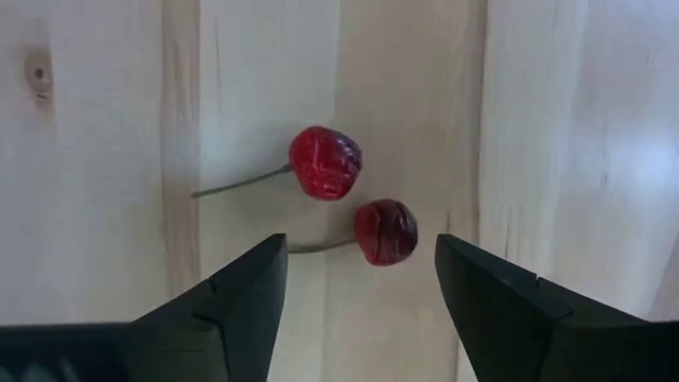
Measured against the claw, the thin stem at (274, 173) lies left.
In the gripper's forward direction, the gap from the tips to the thin stem at (274, 173) measures 16 mm.
From the fingertips, the distance to the wrinkled red cherry at (324, 155) comes to 33 mm.
